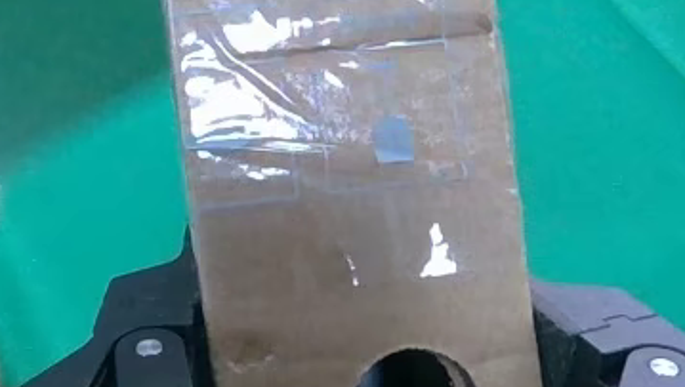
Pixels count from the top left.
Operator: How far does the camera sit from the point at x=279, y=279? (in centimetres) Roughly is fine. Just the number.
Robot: 13
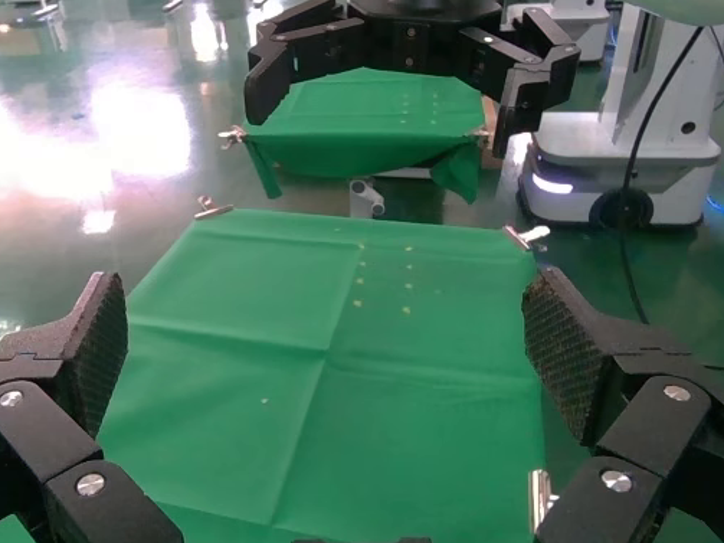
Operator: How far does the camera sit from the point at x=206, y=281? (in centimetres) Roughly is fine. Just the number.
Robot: 96
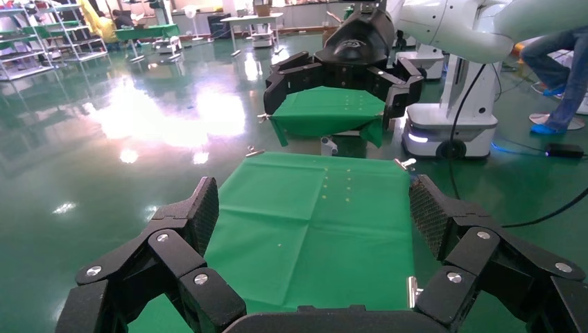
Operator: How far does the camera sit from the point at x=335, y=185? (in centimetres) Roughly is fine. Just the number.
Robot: 99
